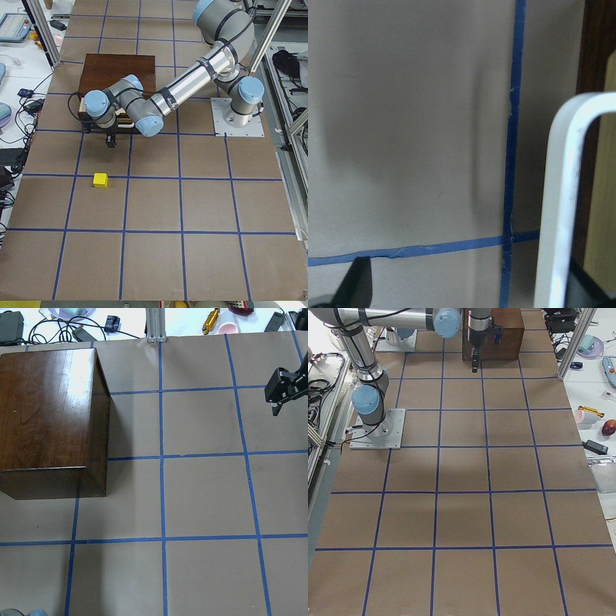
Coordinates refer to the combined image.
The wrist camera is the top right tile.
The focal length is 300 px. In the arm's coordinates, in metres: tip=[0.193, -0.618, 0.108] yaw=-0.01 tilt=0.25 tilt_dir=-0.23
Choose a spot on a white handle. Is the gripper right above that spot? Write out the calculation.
White handle: at (559, 212)
Where the gripper would land: (421, 199)
Error right in the image ≈ 0.053 m
Error up in the image ≈ 0.026 m, after correcting for the viewing angle (in raw pixels, the point is below the landing spot)
Image right, in the arm's axes = (cos(yaw), sin(yaw)) = (cos(-0.01), sin(-0.01)) = (1.000, -0.010)
Image up, in the arm's axes = (-sin(yaw), cos(yaw)) = (0.010, 1.000)
Move = error right × image right + error up × image up = 0.053 × (1.000, -0.010) + 0.026 × (0.010, 1.000) = (0.053, 0.025) m
Goal = tip + move = (0.193, -0.618) + (0.053, 0.025) = (0.246, -0.593) m
Length of the move = √(0.053² + 0.025²) = 0.059 m
Lined up (within 0.02 m)? 0.059 ≥ 0.02, so no
